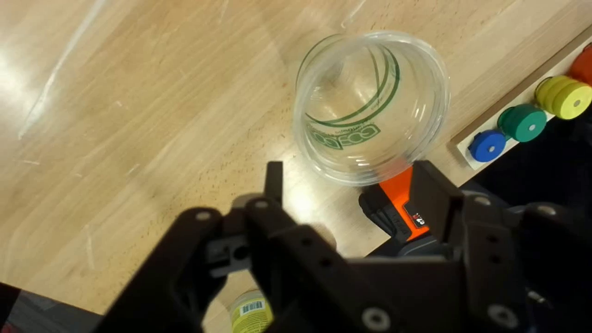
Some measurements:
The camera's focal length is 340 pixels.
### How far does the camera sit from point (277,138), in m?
0.324 meters

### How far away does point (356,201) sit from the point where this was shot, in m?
0.391 meters

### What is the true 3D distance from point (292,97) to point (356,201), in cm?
15.2 centimeters

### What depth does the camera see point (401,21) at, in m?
0.294 meters

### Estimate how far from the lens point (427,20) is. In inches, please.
11.8 inches

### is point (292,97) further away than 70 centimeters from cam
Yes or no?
no

